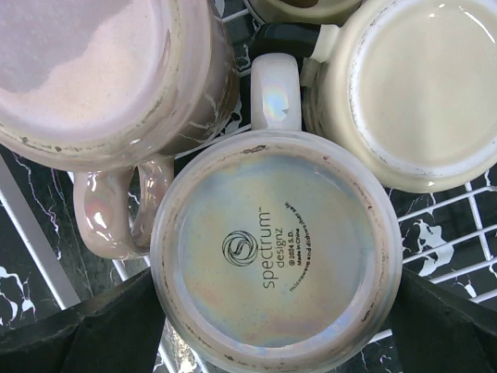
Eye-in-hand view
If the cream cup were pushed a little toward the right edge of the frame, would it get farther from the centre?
yes

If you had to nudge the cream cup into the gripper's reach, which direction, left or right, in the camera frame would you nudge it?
left

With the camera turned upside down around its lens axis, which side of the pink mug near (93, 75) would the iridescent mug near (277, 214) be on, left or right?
left

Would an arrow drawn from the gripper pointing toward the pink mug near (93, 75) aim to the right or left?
left

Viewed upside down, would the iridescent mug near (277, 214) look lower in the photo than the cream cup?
no

